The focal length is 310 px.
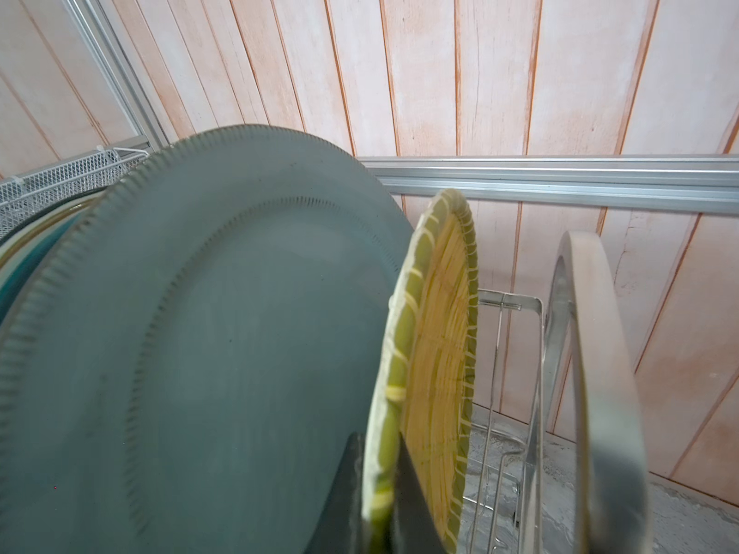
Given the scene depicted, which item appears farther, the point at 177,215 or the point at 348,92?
the point at 348,92

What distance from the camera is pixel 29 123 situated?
46.4cm

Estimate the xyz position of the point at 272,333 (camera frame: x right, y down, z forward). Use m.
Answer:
(-0.042, 0.023, 0.134)

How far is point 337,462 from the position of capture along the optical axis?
0.164 metres

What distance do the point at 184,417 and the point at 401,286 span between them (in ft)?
0.279

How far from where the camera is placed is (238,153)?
0.376 ft

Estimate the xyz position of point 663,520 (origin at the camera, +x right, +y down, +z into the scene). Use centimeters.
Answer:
(34.8, 27.0, 36.9)

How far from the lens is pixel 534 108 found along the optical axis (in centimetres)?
28.1

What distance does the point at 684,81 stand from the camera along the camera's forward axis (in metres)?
0.224

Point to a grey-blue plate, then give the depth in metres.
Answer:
(215,335), 0.113 metres

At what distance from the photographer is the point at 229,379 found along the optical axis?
118mm

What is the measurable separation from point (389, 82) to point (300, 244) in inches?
10.68

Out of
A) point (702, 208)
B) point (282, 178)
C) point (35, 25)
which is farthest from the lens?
point (35, 25)

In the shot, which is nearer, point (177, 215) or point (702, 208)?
point (177, 215)

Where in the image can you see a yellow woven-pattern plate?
[434, 335]

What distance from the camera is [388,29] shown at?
309 millimetres

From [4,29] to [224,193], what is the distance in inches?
24.70

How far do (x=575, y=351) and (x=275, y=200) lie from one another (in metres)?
0.122

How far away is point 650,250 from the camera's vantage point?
11.62 inches
